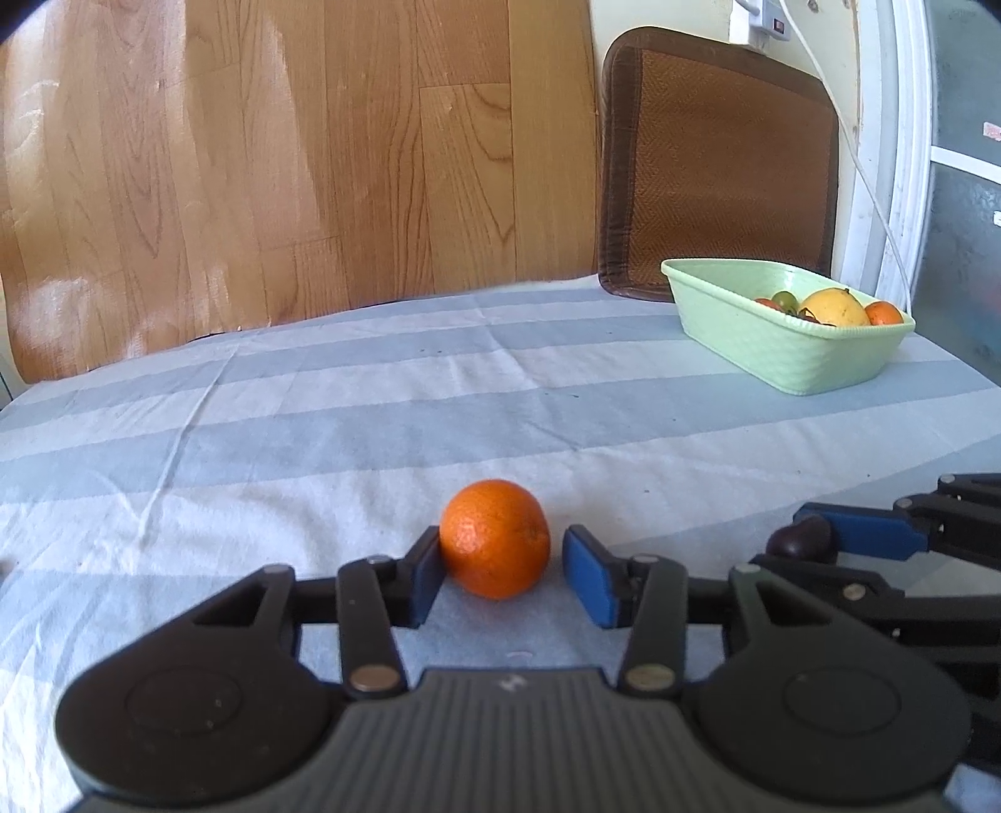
If the photo is rotated 180 degrees, on which side of the orange located at [495, 531] does the yellow fruit located at [832, 306] appear, left or right? Answer in JSON.

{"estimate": "left"}

Taking image rows numbered from the top, is the row of the orange located at [495, 531] minus the row of the yellow fruit located at [832, 306] negative or positive? Answer in JSON.

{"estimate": "positive"}

If someone looked at this image through the back of the sheet, on which side of the orange located at [495, 531] would they see the yellow fruit located at [832, 306], right or left? Answer in JSON.

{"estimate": "left"}

